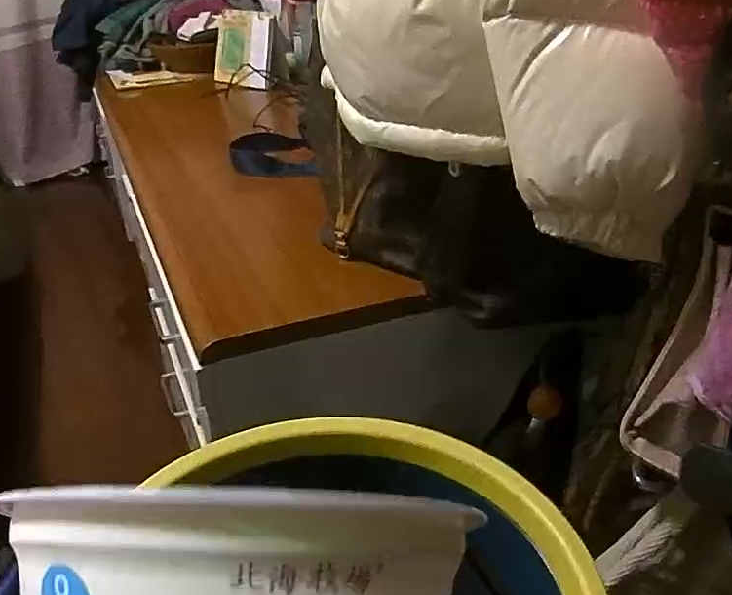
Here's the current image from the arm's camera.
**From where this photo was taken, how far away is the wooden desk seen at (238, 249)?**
The wooden desk seen at (238, 249) sits about 71.0 centimetres away.

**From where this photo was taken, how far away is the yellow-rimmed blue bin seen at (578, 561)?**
The yellow-rimmed blue bin seen at (578, 561) sits about 23.3 centimetres away.

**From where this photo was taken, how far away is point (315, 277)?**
Point (315, 277) sits about 65.4 centimetres away.

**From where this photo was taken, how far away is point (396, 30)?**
Point (396, 30) sits about 33.8 centimetres away.

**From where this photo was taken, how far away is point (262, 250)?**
Point (262, 250) sits about 70.4 centimetres away.

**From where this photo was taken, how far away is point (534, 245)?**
Point (534, 245) sits about 43.0 centimetres away.

